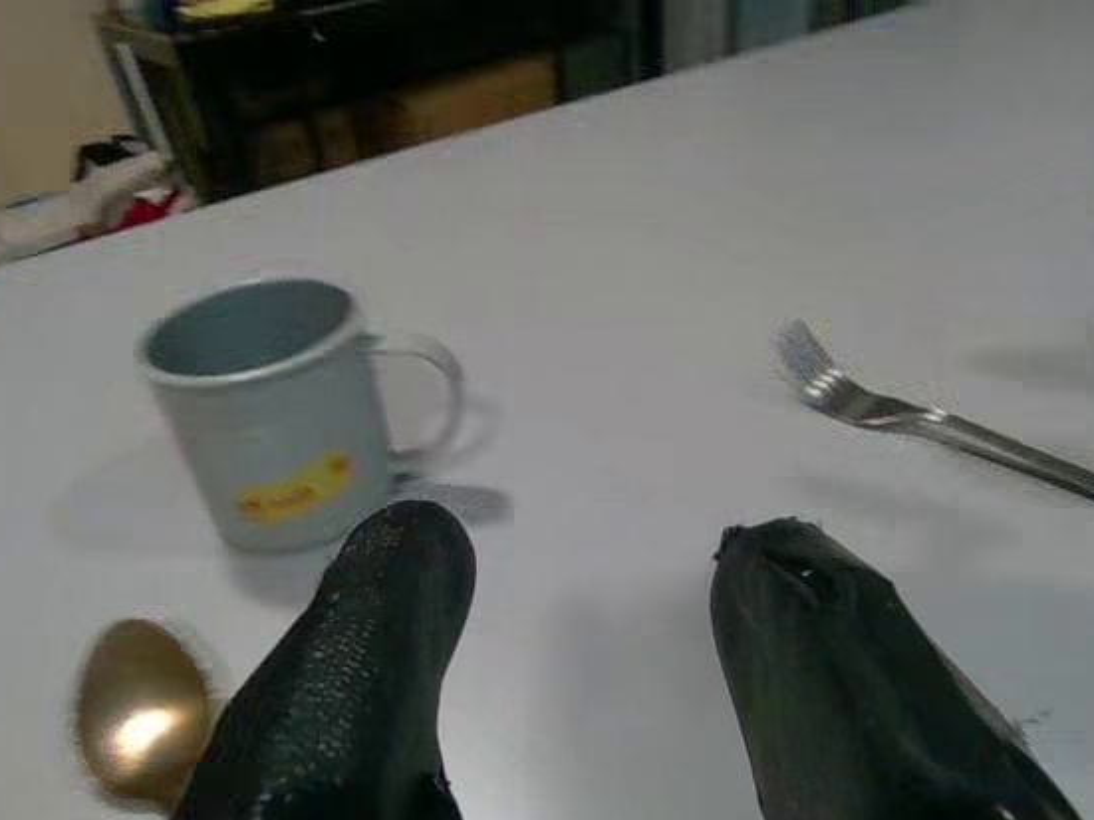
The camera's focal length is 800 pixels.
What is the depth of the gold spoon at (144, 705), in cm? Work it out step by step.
True span: about 4.7 cm
Opposite edges: (102, 790), (178, 637)
Apparent span = sqrt((178 - 102)^2 + (790 - 637)^2) = 171 px
Distance from the camera = focal length * true span / apparent span = 800 * 4.7 / 171 = 22.0 cm
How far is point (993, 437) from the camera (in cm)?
30.8
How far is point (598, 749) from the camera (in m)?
0.221
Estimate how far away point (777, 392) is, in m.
0.344
